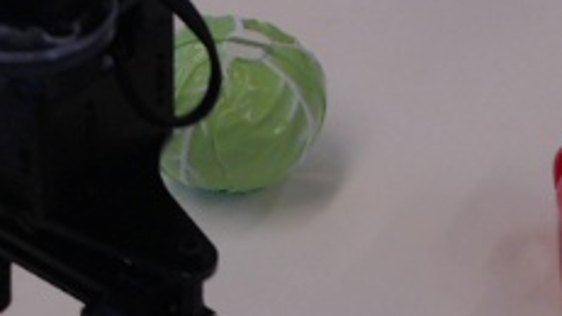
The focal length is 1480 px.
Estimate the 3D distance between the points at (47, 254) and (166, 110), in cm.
4.4
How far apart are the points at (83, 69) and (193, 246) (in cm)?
4.5
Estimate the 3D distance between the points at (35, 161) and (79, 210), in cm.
1.8
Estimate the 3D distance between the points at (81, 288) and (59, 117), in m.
0.048
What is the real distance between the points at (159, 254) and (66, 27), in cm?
5.3
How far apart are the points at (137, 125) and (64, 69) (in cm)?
4.3
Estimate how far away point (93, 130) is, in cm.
33.1
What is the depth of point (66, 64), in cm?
30.4
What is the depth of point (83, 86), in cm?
32.0
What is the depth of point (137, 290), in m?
0.337
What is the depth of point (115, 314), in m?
0.334
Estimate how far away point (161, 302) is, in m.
0.339
